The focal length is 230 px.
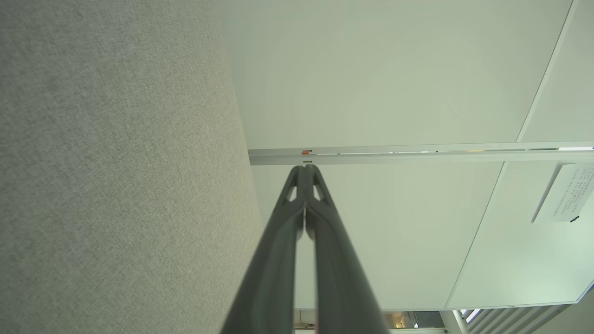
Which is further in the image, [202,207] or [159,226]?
[202,207]

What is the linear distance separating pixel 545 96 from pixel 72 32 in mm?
1045

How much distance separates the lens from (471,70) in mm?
635

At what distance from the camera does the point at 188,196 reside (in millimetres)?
255

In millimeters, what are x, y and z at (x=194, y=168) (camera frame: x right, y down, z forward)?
(-122, 11, 268)

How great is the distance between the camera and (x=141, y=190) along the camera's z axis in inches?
7.50

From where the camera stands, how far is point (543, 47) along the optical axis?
58.6 cm

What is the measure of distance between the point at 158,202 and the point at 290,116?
1.958 ft

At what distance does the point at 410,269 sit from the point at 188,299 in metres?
1.079

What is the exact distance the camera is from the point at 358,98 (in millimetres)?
712

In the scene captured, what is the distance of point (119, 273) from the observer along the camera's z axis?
0.171 meters

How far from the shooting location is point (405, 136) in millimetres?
752

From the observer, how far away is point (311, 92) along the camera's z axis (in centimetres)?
71.9

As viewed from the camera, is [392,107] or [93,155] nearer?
[93,155]

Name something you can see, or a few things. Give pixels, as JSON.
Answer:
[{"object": "posted paper sheet", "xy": [564, 192]}]

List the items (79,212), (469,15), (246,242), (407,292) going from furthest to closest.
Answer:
(407,292), (469,15), (246,242), (79,212)

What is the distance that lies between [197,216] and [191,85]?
15.8cm

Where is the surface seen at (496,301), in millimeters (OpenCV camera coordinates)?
(1023, 730, 1096)
